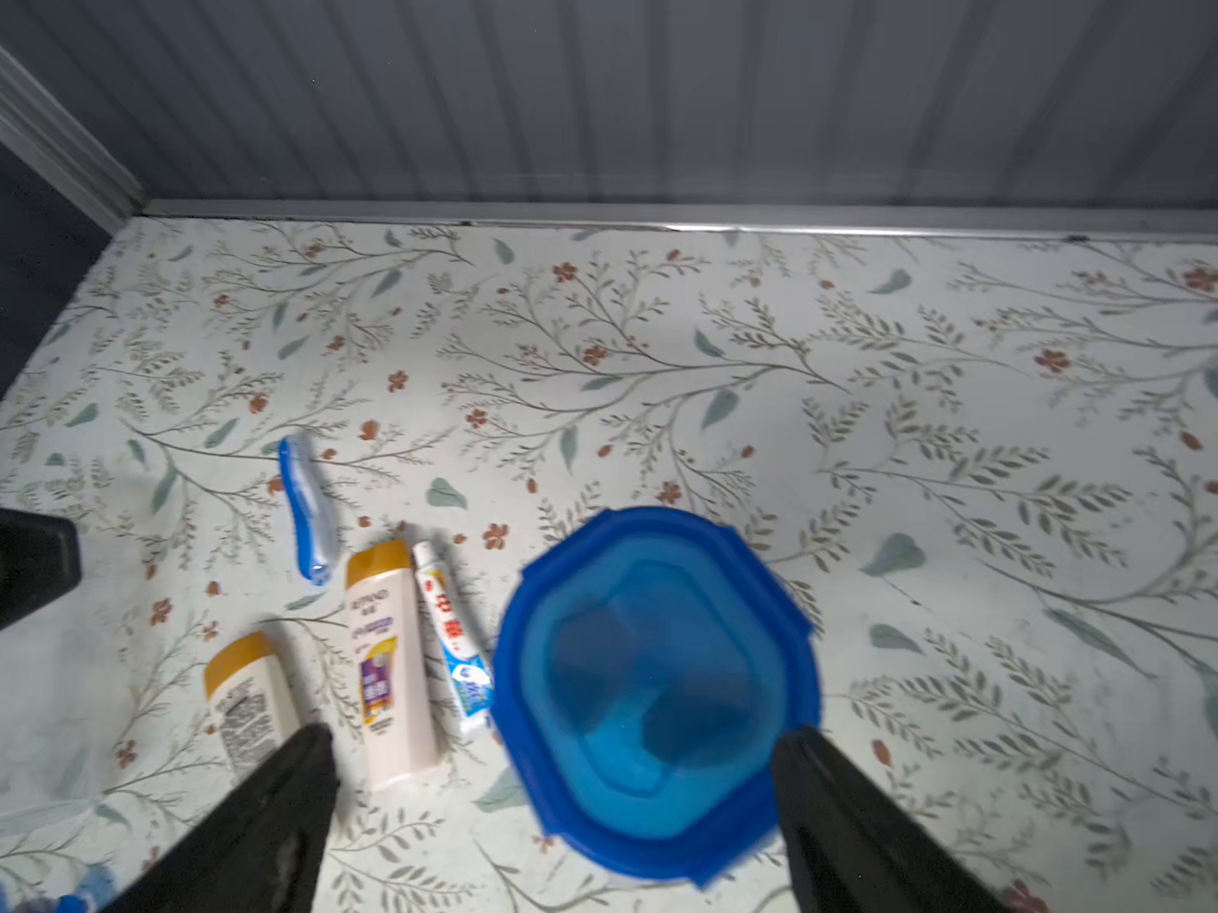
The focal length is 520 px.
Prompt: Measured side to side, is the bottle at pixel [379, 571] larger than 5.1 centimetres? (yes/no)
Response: No

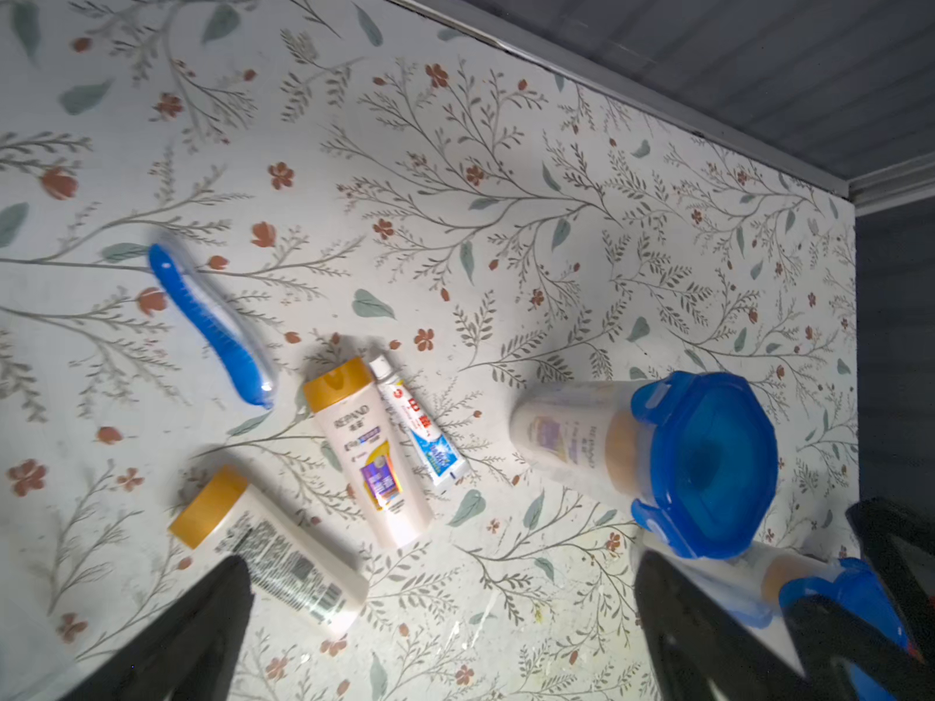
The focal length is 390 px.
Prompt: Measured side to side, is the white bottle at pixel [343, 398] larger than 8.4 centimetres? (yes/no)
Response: No

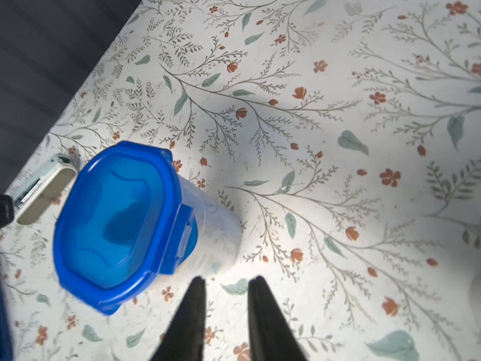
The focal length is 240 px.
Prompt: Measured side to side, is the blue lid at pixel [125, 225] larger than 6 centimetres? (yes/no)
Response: Yes

